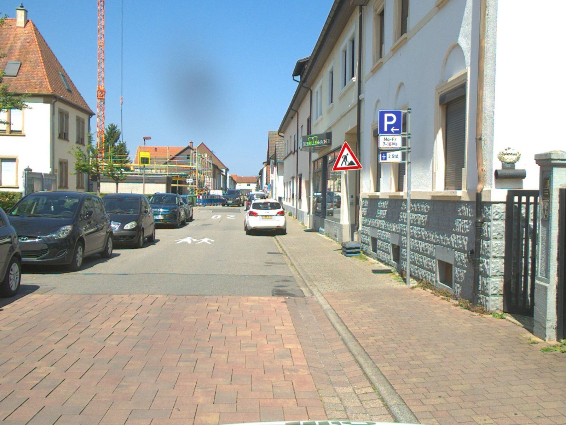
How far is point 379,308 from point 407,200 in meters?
3.26

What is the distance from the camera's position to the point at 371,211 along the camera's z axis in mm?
14759

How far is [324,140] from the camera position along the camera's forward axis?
22478mm

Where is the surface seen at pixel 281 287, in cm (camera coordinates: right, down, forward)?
(-4, 131, 1053)

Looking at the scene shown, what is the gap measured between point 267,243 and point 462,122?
41.9 feet

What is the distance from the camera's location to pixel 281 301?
913cm

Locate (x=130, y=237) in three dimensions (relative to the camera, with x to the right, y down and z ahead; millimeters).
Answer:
(-4635, 722, 17504)

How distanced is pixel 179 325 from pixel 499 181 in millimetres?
4486

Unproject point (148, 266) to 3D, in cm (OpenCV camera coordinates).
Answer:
(-306, 116, 1309)

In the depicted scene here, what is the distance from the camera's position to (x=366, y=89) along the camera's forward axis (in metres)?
15.7

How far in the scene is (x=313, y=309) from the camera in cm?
871

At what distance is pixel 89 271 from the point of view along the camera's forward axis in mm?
12264

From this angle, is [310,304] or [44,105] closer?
[310,304]

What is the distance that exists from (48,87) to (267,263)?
31.3 m

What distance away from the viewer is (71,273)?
11903mm

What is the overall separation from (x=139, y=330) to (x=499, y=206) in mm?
4760

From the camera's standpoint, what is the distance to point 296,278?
38.6ft

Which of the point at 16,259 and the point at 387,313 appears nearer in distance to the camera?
the point at 387,313

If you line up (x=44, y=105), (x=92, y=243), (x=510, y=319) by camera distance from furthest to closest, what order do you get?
1. (x=44, y=105)
2. (x=92, y=243)
3. (x=510, y=319)

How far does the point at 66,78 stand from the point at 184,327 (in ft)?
145

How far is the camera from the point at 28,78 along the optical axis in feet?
133

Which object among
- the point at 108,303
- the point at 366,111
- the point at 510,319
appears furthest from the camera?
the point at 366,111

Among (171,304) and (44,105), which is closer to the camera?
(171,304)
